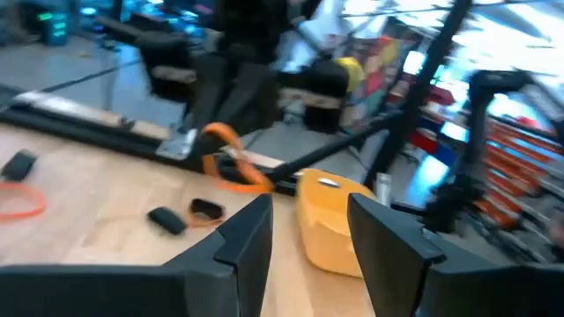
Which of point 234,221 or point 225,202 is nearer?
point 234,221

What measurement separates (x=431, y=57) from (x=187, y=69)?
451 millimetres

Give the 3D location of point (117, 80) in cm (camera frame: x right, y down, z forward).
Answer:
(-208.3, -100.9, 354.0)

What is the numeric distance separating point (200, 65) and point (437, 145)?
13.474 feet

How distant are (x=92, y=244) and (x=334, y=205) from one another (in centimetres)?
41.4

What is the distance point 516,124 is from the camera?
2.96 metres

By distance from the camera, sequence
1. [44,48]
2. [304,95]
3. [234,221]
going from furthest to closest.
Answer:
[44,48], [304,95], [234,221]

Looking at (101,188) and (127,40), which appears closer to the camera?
(101,188)

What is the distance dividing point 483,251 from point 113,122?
3155 mm

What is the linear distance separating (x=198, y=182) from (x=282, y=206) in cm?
16.3

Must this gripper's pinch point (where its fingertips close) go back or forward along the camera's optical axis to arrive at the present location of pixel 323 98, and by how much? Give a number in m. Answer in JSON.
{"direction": "forward", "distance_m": 0.126}

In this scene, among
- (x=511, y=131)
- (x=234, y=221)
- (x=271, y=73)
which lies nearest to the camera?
(x=234, y=221)

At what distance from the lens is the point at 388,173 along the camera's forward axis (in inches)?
23.85

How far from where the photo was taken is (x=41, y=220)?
327 mm

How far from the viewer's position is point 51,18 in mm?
3646

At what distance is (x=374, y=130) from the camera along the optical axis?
1.841 feet

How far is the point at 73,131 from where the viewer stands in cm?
49.7

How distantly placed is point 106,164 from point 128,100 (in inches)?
119.40

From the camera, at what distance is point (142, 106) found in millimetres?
3092

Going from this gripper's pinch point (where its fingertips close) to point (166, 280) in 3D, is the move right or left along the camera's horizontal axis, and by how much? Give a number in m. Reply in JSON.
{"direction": "left", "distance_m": 0.025}

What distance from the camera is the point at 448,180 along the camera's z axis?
707 millimetres

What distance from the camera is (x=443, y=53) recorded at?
0.51m

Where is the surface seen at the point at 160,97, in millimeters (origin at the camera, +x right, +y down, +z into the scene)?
(-119, -62, 275)

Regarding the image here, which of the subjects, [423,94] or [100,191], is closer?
[100,191]

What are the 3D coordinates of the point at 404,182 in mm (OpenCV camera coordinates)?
(1460, 260, 3447)

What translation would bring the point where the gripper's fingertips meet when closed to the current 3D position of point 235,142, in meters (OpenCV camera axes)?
(-0.046, -0.033, 0.105)

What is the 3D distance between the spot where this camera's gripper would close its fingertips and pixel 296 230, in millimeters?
398
